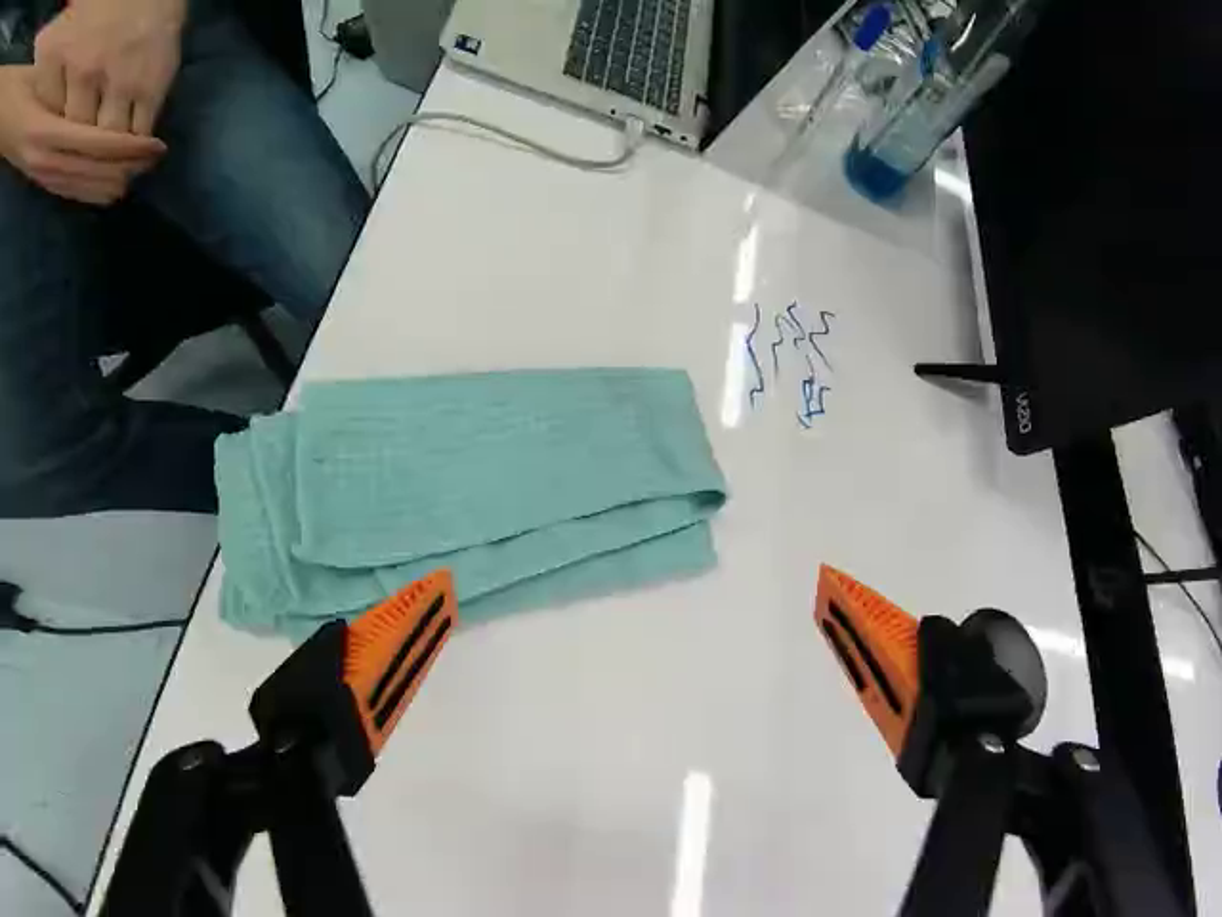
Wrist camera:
How far from the black monitor seen at (1096, 142) is the green towel seen at (558, 486) in mm? No need to be exact. 468 mm
In the real world, how long is the green towel seen at (558, 486) in mm? No need to be exact. 260 mm
How wide does the green towel seen at (558, 486) measure in mm? No need to be exact. 138 mm
How far away does the laptop seen at (617, 58) sit from the point where this was shot in mm? No need to be exact. 393 mm
Guess how far the green towel seen at (558, 486) is from the lens. Measure in mm. No need to be exact. 258 mm
